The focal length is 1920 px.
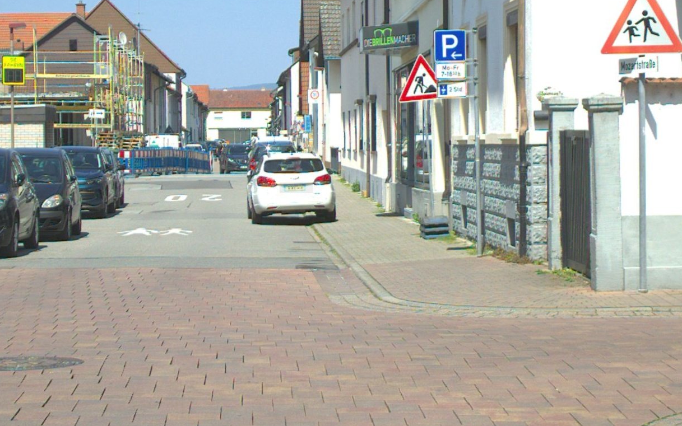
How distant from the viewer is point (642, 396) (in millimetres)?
11603

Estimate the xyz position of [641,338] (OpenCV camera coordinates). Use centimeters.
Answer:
(228, 95, 1463)

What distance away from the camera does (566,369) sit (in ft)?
41.4

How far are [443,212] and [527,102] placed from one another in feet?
36.3

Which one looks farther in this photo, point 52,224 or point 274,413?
point 52,224

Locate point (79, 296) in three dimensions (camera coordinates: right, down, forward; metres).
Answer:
(-2.69, 0.86, 19.70)

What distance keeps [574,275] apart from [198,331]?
6265 millimetres

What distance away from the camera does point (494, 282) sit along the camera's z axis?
20512 millimetres

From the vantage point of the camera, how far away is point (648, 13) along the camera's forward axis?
1843cm

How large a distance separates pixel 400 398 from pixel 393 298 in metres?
8.18

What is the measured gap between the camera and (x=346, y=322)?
16381 millimetres

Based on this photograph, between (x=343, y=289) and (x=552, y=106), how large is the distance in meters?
3.58

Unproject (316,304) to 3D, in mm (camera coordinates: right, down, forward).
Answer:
(-239, 881, 18696)

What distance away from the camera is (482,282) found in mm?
20647

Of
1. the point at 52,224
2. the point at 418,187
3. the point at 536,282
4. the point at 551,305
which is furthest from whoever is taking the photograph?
the point at 418,187

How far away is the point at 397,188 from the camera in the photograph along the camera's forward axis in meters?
49.0

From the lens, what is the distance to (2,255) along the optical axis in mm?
27636

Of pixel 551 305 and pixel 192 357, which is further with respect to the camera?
pixel 551 305

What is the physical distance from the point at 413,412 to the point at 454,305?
7.23 metres

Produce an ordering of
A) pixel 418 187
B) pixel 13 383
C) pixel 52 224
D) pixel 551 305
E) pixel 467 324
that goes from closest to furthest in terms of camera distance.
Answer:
1. pixel 13 383
2. pixel 467 324
3. pixel 551 305
4. pixel 52 224
5. pixel 418 187

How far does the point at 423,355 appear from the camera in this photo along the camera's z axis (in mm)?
13226

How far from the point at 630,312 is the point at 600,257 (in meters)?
2.95

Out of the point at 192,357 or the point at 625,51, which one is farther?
the point at 625,51
